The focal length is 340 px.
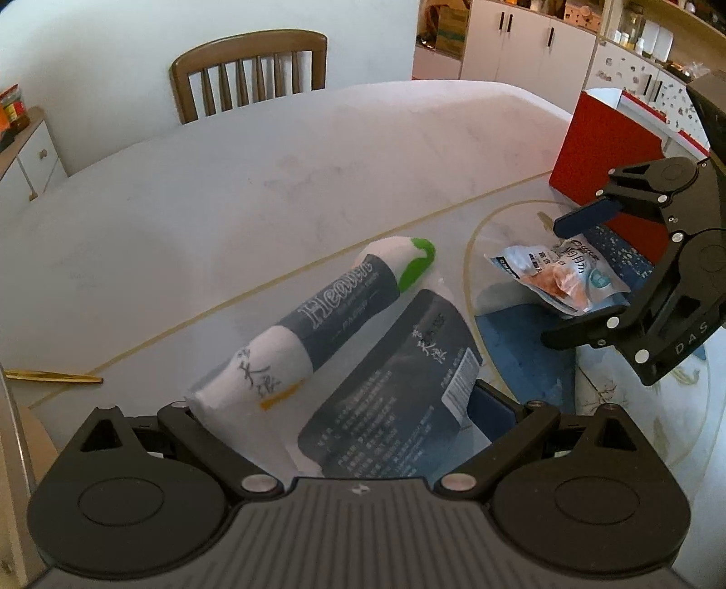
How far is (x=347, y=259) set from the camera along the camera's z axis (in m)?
0.216

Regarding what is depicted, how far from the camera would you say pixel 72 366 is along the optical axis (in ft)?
0.509

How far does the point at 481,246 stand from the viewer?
0.231m

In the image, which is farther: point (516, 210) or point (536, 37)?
point (536, 37)

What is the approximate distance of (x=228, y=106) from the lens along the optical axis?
86.4cm

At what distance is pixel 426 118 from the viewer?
0.366 m

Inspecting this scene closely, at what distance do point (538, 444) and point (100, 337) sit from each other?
23.2 centimetres

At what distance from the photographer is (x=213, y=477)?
0.063 meters

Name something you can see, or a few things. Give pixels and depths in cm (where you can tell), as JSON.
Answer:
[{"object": "soft tissue pack", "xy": [359, 358]}, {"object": "white marble table", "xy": [272, 172], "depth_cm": 27.4}, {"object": "round glass turntable", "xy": [481, 240]}, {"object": "red box", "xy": [604, 150], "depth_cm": 22.9}, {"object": "snack pouch", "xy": [563, 277], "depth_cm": 19.3}, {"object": "wooden chair", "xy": [249, 47], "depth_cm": 73.4}]

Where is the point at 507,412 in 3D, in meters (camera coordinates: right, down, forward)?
(0.050, 0.037, 0.103)

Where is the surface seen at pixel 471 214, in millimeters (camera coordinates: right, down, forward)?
(87, -69, 252)

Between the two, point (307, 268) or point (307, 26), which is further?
point (307, 26)

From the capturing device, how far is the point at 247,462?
67 millimetres

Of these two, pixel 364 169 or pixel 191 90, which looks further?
pixel 191 90

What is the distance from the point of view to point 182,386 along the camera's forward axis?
157mm

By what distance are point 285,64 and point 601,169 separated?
970mm

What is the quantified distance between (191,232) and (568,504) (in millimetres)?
261

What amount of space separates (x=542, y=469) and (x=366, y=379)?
0.068 meters
